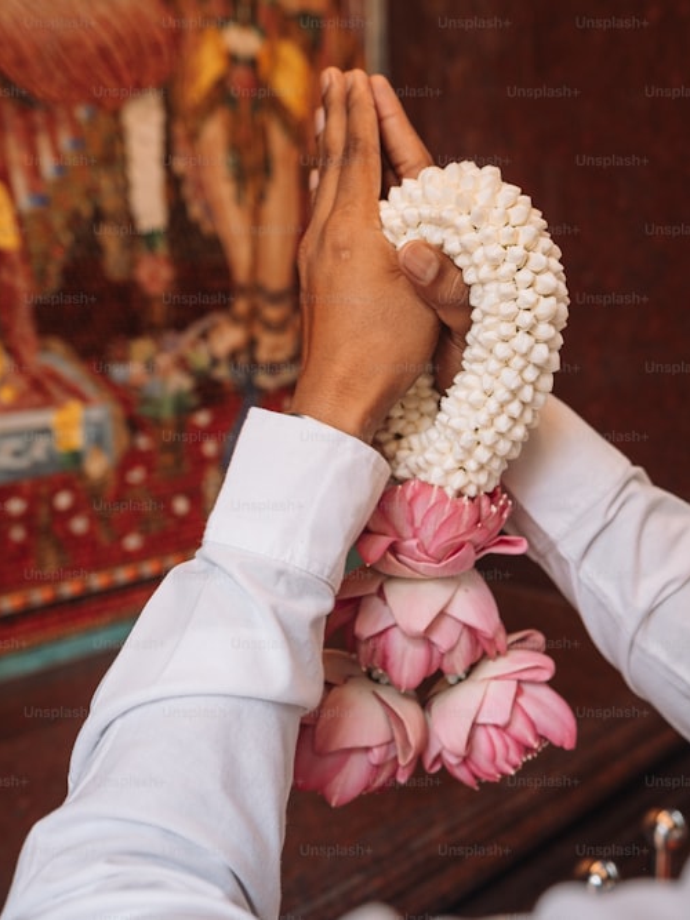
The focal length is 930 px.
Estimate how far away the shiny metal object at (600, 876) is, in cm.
87.8
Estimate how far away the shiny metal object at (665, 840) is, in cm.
99.5
